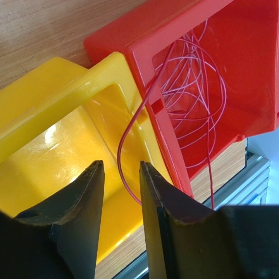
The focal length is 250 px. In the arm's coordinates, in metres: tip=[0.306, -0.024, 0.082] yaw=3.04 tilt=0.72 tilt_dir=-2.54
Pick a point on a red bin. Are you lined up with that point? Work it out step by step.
Red bin: at (251, 46)
Going straight down, the gripper lands at: (77, 130)
Error right in the image: about 0.122 m
Error up in the image: about 0.062 m
Image right, in the arm's axes = (cos(yaw), sin(yaw)) = (cos(3.04), sin(3.04)) = (-0.995, 0.101)
Image up, in the arm's axes = (-sin(yaw), cos(yaw)) = (-0.101, -0.995)
Move = error right * image right + error up * image up = 0.122 * (-0.995, 0.101) + 0.062 * (-0.101, -0.995) = (-0.128, -0.049) m
Goal = tip + move = (0.306, -0.024) + (-0.128, -0.049) = (0.178, -0.073) m
Distance to move = sqrt((-0.128)^2 + (-0.049)^2) = 0.137 m
Lined up (within 0.02 m)? 0.137 >= 0.02, so no
